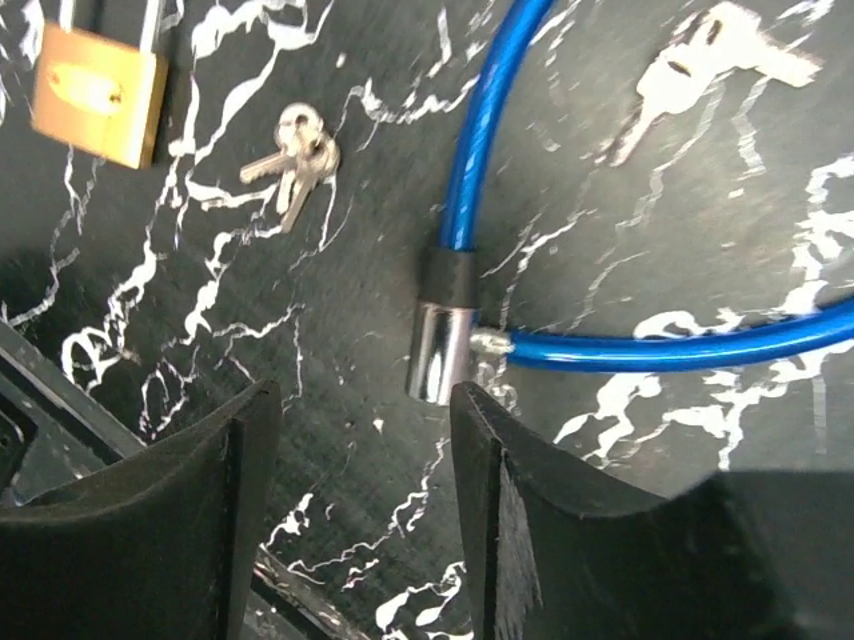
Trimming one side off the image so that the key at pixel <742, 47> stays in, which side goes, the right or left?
Left
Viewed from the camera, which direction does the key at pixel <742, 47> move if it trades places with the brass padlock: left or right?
Left
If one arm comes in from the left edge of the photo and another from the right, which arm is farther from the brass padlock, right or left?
Right
